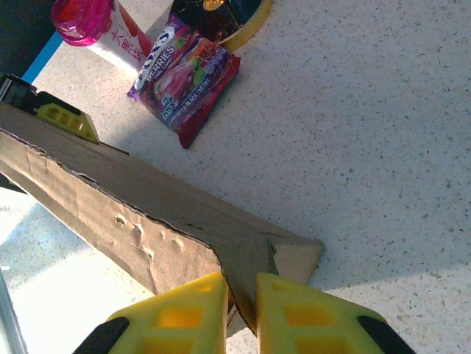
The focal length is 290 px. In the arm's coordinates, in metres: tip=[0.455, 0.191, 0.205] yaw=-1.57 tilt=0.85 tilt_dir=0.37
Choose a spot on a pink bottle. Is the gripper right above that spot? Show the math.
Pink bottle: at (81, 18)
Where the gripper would land: (322, 278)
Offset right in the picture ≈ -0.238 m
Offset up in the picture ≈ 0.301 m
Picture right, in the arm's axes = (cos(yaw), sin(yaw)) = (cos(-1.57), sin(-1.57)) = (0.001, -1.000)
Picture up, in the arm's axes = (-sin(yaw), cos(yaw)) = (1.000, 0.001)
Move = offset right × picture right + offset up × picture up = -0.238 × (0.001, -1.000) + 0.301 × (1.000, 0.001) = (0.301, 0.238) m
Goal = tip + move = (0.455, 0.191) + (0.301, 0.238) = (0.756, 0.429) m
Length of the move = √(0.301² + 0.238²) = 0.384 m
Lined up (within 0.02 m)? 0.384 ≥ 0.02, so no
